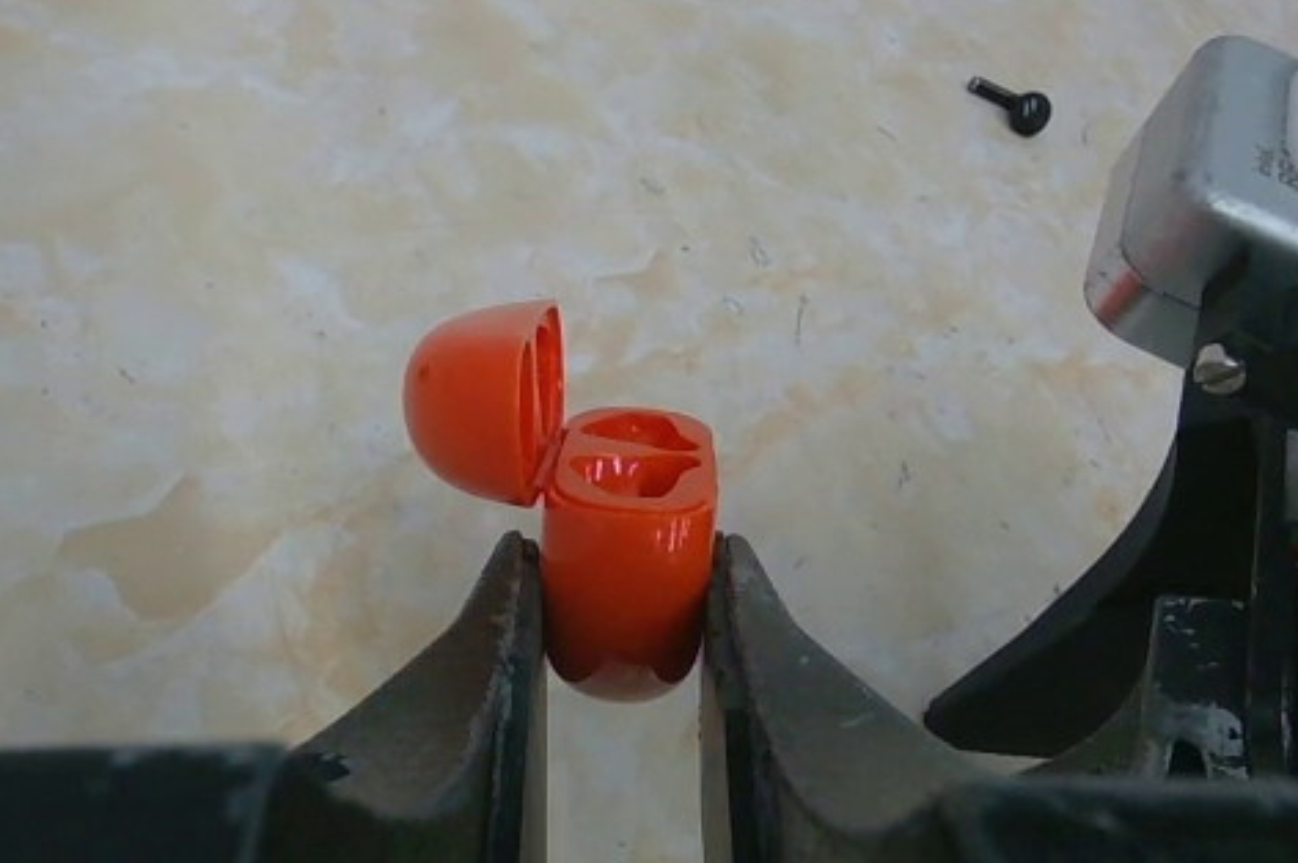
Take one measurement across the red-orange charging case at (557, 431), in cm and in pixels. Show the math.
Physical size ≈ 4.7 cm
Endpoints: (482, 312), (696, 651)
Size in the image = √((696 - 482)² + (651 - 312)²) = 401 px
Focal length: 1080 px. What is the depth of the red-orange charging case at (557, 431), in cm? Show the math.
Distance = focal length · physical size / size in the image = 1080 · 4.7 / 401 = 12.7 cm
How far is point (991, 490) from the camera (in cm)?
31.1
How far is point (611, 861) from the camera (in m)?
0.222
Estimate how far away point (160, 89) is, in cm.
28.5
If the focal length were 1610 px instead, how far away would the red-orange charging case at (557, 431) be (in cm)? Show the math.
Distance = focal length · physical size / size in the image = 1610 · 4.7 / 401 = 18.9 cm
